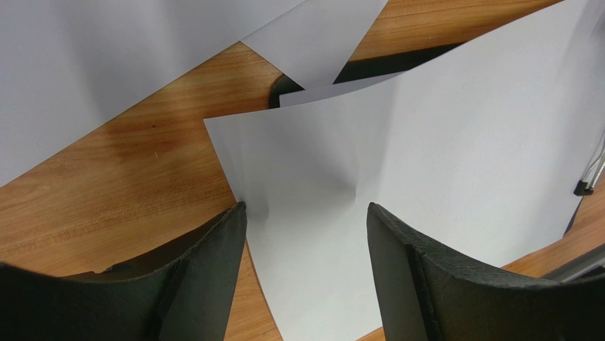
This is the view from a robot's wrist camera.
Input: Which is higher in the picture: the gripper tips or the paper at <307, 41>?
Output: The paper at <307, 41>
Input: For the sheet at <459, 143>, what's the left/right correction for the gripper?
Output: Right by 9.8 cm
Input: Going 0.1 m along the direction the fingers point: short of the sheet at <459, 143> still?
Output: No
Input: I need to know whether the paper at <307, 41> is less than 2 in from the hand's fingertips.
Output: No
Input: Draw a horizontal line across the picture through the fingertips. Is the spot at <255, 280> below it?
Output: Yes
